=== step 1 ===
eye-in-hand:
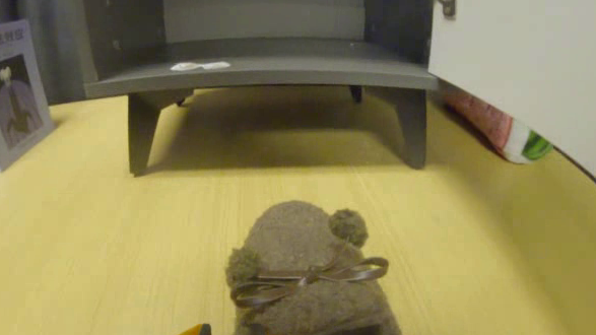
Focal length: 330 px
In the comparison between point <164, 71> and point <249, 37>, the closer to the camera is point <164, 71>.
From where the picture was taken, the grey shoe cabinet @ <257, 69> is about 301 mm away.
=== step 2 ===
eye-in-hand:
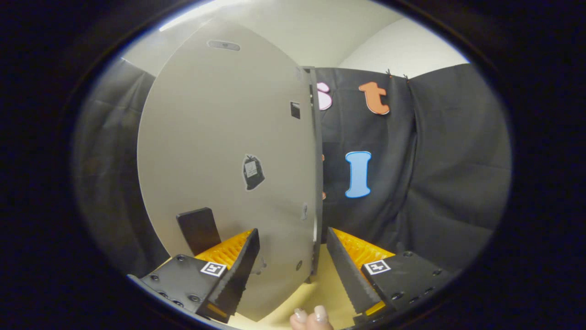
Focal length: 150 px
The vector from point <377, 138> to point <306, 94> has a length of 629 mm.
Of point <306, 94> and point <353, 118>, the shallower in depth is point <306, 94>.
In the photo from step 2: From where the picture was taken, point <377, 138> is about 781 mm away.
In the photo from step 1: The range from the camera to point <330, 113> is 552 mm.
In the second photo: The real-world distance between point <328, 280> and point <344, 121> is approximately 961 mm.
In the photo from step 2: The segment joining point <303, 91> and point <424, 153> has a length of 844 mm.
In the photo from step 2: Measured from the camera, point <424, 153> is 670 mm away.
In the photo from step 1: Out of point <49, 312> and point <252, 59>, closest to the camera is point <49, 312>.
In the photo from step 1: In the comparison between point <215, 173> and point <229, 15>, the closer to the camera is point <215, 173>.
